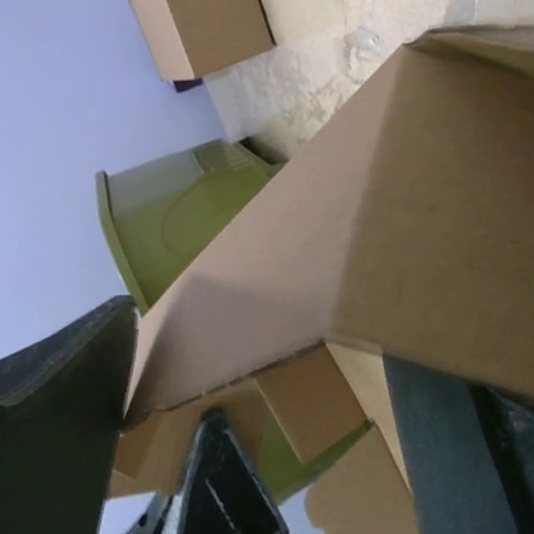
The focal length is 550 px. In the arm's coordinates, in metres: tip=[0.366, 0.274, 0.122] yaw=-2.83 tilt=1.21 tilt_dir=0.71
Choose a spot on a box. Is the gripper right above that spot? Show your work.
Box: pixel (483, 224)
Going straight down, the gripper lands at: (256, 305)
Offset right in the picture ≈ 0.013 m
Offset up in the picture ≈ 0.057 m
Picture right, in the arm's axes = (cos(yaw), sin(yaw)) = (cos(-2.83), sin(-2.83)) = (-0.952, -0.307)
Picture up, in the arm's axes = (-sin(yaw), cos(yaw)) = (0.307, -0.952)
Move = offset right * picture right + offset up * picture up = 0.013 * (-0.952, -0.307) + 0.057 * (0.307, -0.952) = (0.005, -0.058) m
New position = tip + move = (0.366, 0.274) + (0.005, -0.058) = (0.371, 0.216) m
Distance to move = sqrt(0.005^2 + (-0.058)^2) = 0.058 m
Lined up (within 0.02 m)? 0.058 >= 0.02, so no
